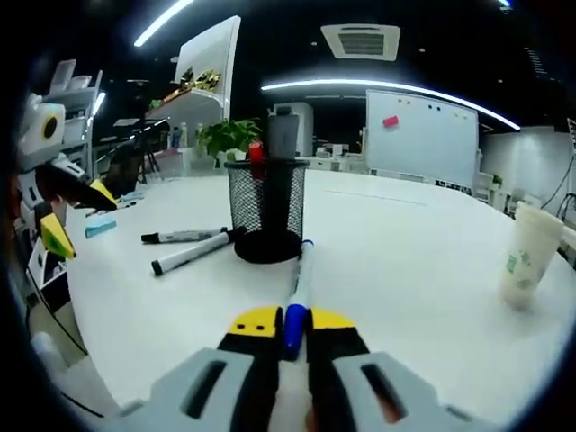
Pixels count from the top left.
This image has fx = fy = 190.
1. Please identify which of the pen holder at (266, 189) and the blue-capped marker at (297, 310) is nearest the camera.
blue-capped marker
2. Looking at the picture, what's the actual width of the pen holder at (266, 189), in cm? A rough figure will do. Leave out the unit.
7
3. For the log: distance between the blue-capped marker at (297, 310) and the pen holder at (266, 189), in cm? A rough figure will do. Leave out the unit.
10
